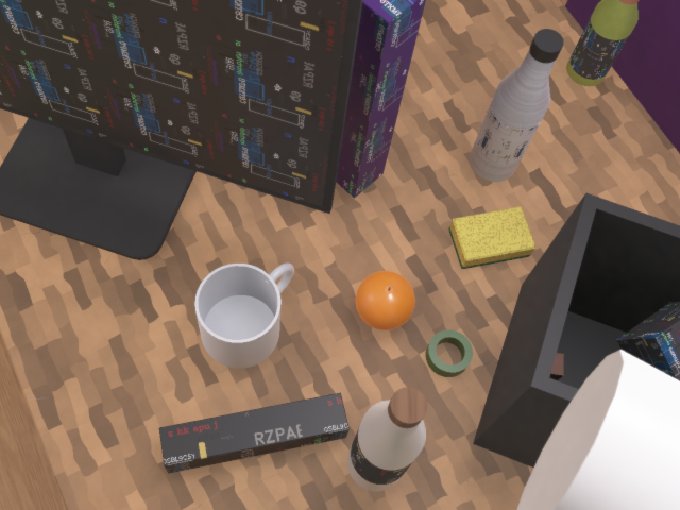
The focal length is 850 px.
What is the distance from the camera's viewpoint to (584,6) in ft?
4.96

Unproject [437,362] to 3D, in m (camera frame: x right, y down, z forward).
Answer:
(0.106, 0.118, 0.927)

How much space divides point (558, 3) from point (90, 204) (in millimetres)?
689

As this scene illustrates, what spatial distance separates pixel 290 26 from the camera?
65.1cm

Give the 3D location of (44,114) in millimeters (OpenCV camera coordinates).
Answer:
(-319, -152, 901)

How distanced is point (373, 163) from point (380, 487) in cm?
36.4

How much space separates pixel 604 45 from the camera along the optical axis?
1.05 meters

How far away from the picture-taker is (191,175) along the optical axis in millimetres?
1013

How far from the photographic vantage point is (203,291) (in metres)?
0.89

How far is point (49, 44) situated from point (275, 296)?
1.096 feet

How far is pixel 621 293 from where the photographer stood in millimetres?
908

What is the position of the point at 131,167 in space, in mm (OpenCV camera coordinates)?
(-251, -105, 1010)

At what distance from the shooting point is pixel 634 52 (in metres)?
1.44

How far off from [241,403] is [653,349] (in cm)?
41.9

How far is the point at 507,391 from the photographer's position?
81.9cm

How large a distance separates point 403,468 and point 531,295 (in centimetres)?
23.6

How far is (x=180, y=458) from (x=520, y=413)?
1.098 feet

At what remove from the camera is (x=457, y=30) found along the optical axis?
3.771ft
